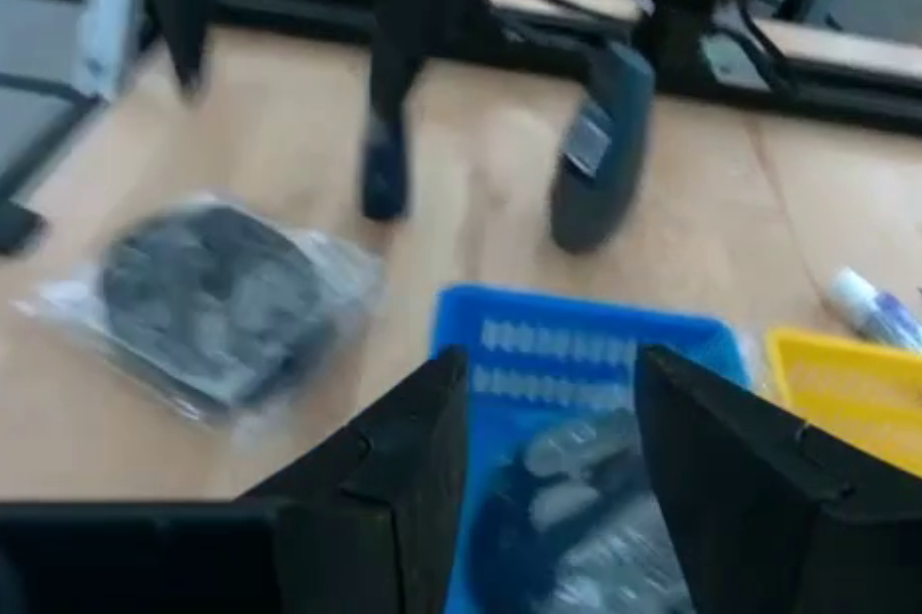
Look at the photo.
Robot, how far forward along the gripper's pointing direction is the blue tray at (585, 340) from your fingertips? approximately 123 mm
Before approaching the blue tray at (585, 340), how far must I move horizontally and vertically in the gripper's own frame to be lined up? right 26 mm / down 61 mm
